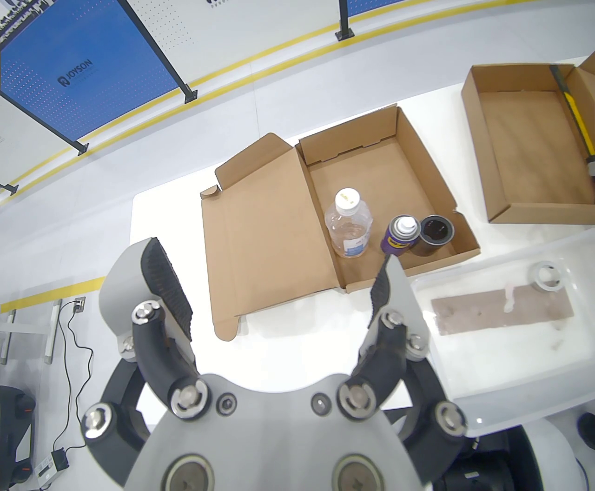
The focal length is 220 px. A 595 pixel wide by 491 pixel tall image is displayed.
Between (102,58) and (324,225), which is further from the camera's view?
(102,58)

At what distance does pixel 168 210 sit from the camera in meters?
0.599

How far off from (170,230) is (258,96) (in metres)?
1.742

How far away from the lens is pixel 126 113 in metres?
2.203

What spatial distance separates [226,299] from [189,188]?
12.99 inches

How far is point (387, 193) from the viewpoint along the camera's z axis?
449mm

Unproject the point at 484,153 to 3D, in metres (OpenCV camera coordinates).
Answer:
(0.369, -0.172, 0.381)

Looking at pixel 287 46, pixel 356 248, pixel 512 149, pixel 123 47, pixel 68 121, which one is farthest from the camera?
pixel 68 121

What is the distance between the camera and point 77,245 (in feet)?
6.165

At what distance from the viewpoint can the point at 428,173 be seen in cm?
39.7

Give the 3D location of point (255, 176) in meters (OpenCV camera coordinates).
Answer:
(-0.058, -0.161, 0.503)

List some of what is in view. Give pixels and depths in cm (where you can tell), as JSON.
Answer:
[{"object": "black cylinder", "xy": [435, 235], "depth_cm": 34.8}, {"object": "purple spray can", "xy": [400, 235], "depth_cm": 32.5}, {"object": "clear bottle", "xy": [349, 223]}]

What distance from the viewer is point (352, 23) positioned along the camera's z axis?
1.793 meters

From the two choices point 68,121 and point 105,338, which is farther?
point 68,121

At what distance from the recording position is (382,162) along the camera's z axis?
47.1 cm

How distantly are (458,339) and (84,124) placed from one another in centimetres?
333.8

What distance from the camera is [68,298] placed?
5.557 feet

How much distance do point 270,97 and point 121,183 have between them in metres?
1.524
